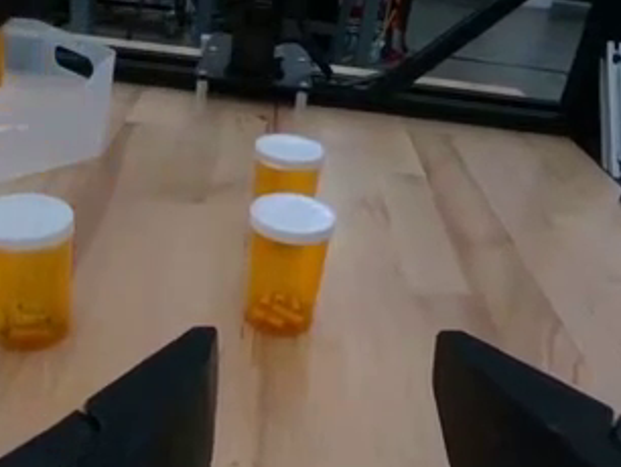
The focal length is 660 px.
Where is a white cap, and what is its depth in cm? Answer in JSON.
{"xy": [293, 218], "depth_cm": 33.4}
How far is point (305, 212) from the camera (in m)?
0.34
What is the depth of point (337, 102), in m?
0.72
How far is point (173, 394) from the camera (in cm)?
8.0
